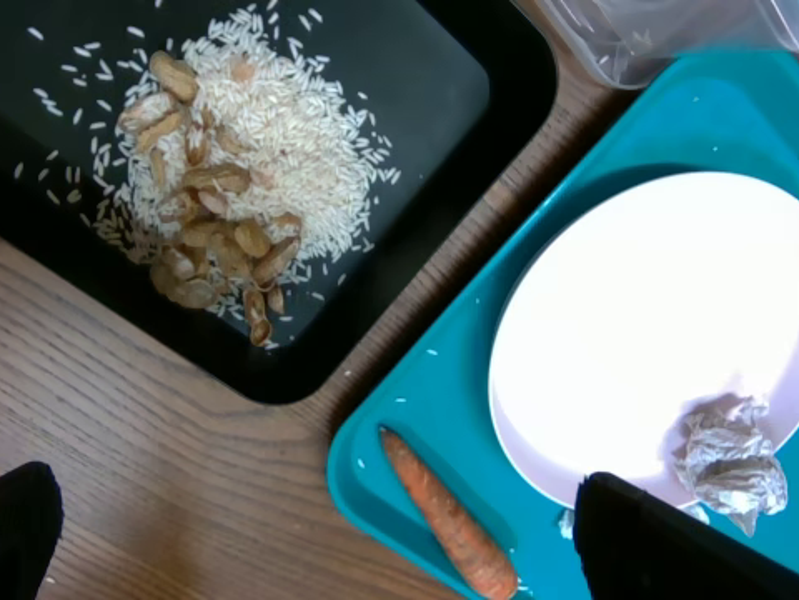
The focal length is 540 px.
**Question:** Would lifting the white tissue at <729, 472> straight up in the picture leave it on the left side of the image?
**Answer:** no

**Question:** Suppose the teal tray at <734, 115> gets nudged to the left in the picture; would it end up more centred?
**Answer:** yes

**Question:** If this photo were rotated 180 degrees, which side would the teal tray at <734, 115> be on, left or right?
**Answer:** left

